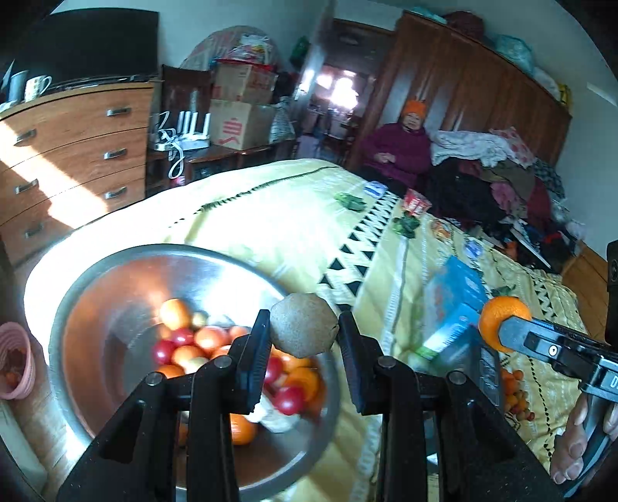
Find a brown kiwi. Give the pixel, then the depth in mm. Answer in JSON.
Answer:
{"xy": [303, 323], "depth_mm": 105}

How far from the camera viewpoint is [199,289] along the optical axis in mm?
276

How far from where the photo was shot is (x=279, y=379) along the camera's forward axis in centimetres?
20.6

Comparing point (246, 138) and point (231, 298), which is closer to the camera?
point (231, 298)

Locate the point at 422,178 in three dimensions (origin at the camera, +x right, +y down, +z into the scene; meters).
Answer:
(0.789, -0.548, 1.451)

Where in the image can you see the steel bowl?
[97, 278]

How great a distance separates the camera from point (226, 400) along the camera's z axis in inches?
2.44

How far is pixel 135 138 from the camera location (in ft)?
2.319

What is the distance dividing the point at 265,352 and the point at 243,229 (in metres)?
0.416

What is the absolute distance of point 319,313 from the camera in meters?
0.109

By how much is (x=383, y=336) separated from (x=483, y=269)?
84.1 centimetres

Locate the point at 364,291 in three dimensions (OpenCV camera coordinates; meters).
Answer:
(0.107, 0.066, 0.449)

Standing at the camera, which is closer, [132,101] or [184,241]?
[184,241]

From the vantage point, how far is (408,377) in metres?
0.067

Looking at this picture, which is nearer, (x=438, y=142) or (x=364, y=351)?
(x=364, y=351)

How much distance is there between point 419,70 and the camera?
1362mm

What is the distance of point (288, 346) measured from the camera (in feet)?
0.338

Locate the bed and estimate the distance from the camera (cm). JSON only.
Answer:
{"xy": [294, 232], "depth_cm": 53.7}

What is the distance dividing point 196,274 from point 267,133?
1.663 metres

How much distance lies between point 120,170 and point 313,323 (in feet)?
3.547
